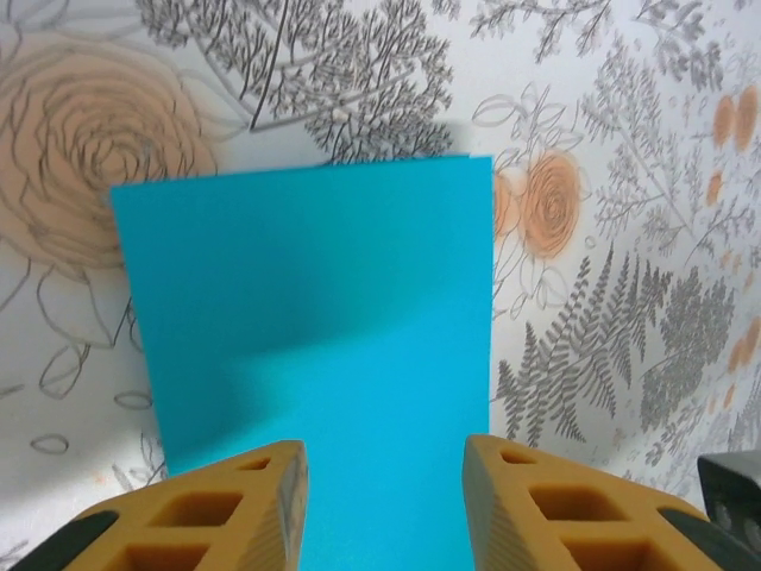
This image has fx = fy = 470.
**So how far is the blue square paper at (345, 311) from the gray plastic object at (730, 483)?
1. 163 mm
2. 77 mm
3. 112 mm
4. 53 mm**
1. 163 mm

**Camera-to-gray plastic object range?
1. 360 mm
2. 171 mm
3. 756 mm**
2. 171 mm

